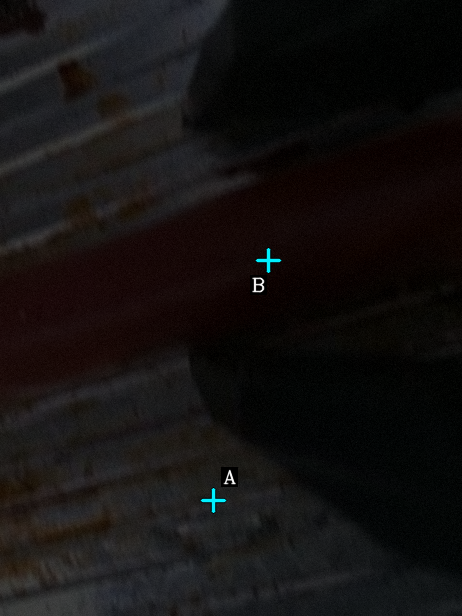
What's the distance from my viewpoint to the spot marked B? 8.9 centimeters
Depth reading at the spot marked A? 10.6 centimeters
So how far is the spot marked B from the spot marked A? 3.6 centimeters
